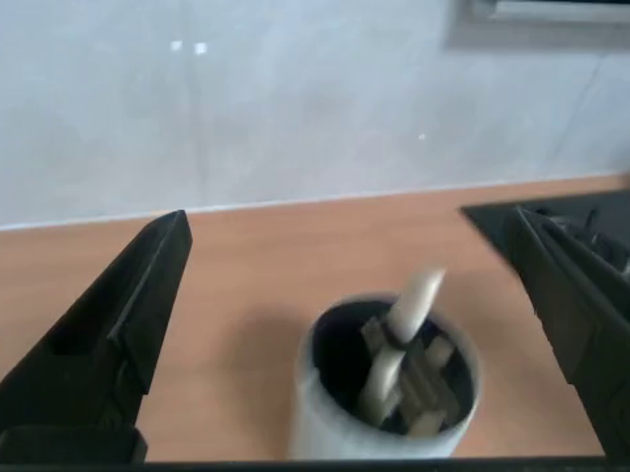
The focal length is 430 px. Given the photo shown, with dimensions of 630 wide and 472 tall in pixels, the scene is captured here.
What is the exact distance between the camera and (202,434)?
0.488 m

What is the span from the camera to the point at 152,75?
667mm

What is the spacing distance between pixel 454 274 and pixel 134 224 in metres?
0.576

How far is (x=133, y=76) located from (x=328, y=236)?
42.1 cm

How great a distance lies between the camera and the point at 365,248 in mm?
801

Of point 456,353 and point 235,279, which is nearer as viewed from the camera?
point 456,353

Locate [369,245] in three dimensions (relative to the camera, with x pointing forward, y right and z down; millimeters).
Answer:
(810, 103, 19)

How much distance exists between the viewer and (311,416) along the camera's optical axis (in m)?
0.357

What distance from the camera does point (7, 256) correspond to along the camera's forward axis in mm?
671

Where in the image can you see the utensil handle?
[408,315]

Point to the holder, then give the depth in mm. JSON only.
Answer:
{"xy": [326, 426], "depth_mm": 345}

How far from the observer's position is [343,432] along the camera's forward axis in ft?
1.091

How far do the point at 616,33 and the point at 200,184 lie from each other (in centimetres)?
88.4

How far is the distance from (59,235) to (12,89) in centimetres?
23.5

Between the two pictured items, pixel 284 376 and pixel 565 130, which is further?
pixel 565 130

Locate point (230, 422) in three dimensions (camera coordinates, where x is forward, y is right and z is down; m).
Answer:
(0.504, -0.100, 0.222)

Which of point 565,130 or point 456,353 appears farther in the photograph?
point 565,130

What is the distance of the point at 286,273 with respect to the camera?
0.720m

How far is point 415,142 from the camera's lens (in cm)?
90.3
